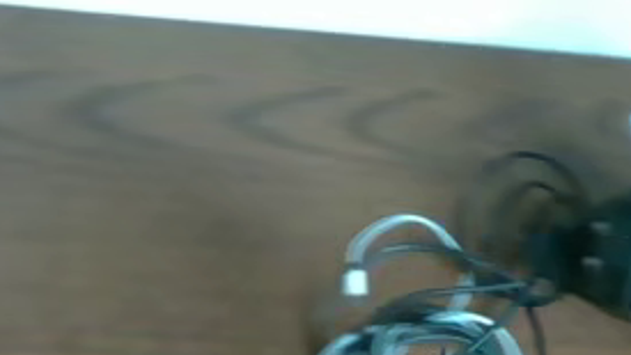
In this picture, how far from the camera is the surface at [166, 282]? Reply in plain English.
It's about 49.5 centimetres away.
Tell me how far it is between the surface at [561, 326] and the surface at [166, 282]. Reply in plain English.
27.9 centimetres
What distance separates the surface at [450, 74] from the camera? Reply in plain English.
The surface at [450, 74] sits about 66.0 centimetres away.
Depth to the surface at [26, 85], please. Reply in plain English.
Roughly 56.0 centimetres from the viewpoint.
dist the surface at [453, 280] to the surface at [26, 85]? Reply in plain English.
That's roughly 33.7 centimetres.
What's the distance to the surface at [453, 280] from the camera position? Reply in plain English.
I'd say 53.7 centimetres.
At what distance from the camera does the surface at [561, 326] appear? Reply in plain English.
Around 53.4 centimetres.
